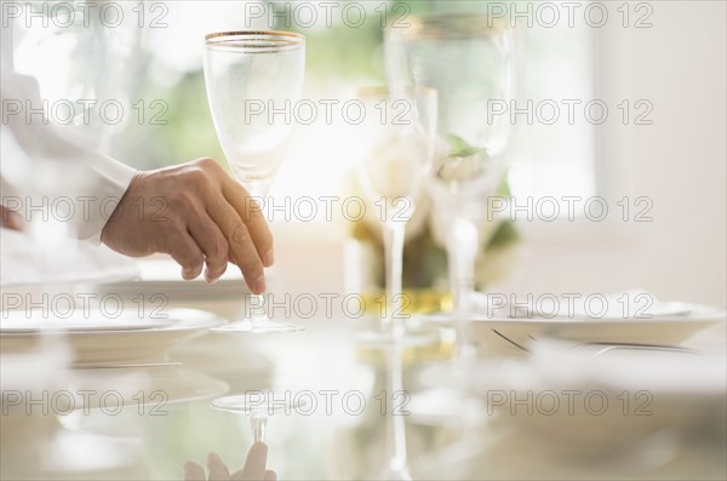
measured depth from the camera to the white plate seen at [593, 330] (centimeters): 124
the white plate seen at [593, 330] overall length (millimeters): 260
